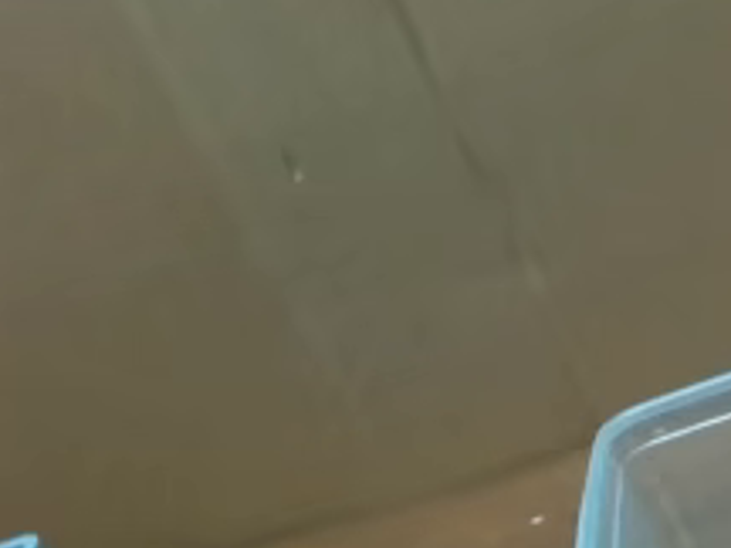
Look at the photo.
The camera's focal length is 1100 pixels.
Work out how far the spot at pixel column 204, row 25 is from the camera's viewpoint. Answer in m. Leave out the unit. 0.63
what is distance of the spot at pixel column 103, row 316 to the camera
Answer in m. Leave out the unit. 0.73
Depth estimate for the spot at pixel column 546, row 130, please. Answer in m. Leave out the unit. 0.60
